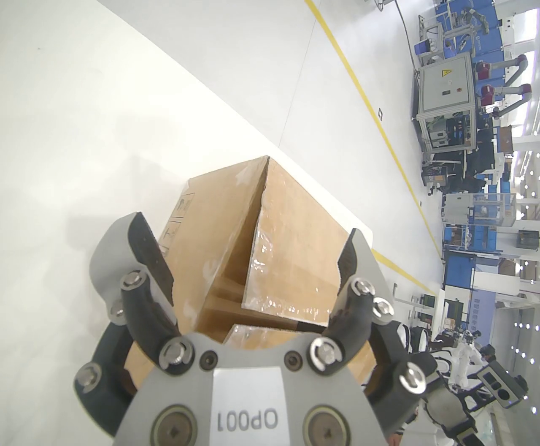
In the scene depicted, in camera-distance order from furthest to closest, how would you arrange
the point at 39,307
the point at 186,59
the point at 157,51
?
the point at 186,59, the point at 157,51, the point at 39,307

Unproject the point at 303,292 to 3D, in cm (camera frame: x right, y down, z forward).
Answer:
(4.4, 6.8, 18.9)

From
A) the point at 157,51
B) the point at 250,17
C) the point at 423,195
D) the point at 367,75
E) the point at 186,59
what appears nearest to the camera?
the point at 157,51

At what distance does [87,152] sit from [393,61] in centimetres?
404.2

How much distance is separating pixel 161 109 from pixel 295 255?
0.823ft

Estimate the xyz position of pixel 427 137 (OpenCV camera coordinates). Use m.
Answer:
(3.369, -1.613, 3.776)

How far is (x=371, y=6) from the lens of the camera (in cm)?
224.5

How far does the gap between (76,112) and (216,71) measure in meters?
0.995

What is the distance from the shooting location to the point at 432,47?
3.700 m

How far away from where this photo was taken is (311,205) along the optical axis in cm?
21.7

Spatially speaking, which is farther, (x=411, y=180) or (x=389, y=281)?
(x=411, y=180)

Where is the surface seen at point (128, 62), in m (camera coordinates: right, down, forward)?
(-0.156, -0.191, 0.231)

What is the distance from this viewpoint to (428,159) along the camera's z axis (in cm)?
423.0

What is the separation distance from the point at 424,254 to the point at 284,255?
255.95 inches

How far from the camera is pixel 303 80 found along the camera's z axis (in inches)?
55.95

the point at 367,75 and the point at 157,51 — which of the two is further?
the point at 367,75

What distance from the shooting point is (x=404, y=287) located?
3.663 meters

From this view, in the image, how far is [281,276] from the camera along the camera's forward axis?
0.575 feet

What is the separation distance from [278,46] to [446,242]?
28.904 ft

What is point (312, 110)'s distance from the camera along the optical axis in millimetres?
1516

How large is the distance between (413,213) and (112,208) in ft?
16.140

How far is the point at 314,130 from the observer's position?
1.545m
